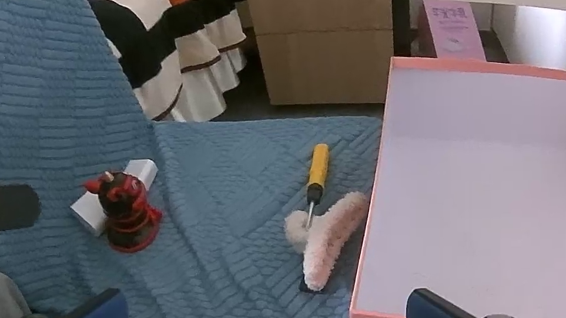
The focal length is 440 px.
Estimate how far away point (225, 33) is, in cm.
102.3
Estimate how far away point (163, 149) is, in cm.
62.2
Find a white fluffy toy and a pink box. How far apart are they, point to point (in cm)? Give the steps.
White fluffy toy: pixel (320, 243), depth ≈ 40.1 cm
Pink box: pixel (529, 195), depth ≈ 44.5 cm
Difference across the image ≈ 25.9 cm
Depth difference = 44.5 − 40.1 = 4.4 cm
Distance = √(difference across the image² + depth difference²) = √(25.9² + 4.4²) = 26.3 cm
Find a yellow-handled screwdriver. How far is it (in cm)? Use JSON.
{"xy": [320, 153], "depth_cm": 52.6}
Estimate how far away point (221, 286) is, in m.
0.443
